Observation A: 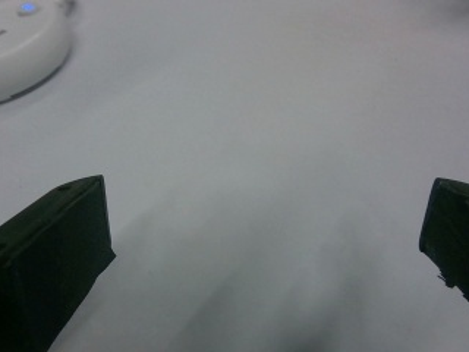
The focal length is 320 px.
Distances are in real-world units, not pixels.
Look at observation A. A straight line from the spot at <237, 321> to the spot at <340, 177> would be 3.6 in long.
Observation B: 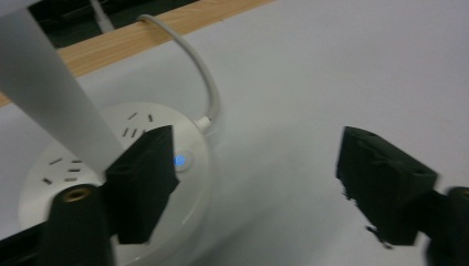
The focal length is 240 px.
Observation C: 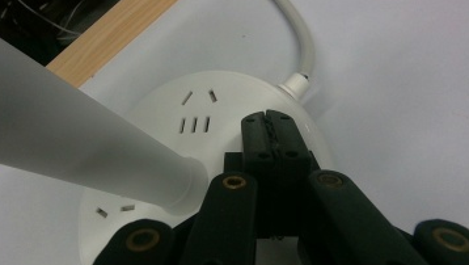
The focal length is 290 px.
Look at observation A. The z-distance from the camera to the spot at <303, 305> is 5.2 in.
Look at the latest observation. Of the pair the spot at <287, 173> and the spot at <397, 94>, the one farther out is the spot at <397, 94>.
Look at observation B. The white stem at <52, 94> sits 3.6 in from the camera.
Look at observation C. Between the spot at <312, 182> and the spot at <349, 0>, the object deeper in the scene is the spot at <349, 0>.
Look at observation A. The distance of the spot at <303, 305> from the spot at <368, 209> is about 2.4 in.
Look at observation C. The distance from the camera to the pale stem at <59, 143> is 2.5 in.
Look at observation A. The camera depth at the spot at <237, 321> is 5.1 in.
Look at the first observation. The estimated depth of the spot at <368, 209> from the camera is 6.3 in.
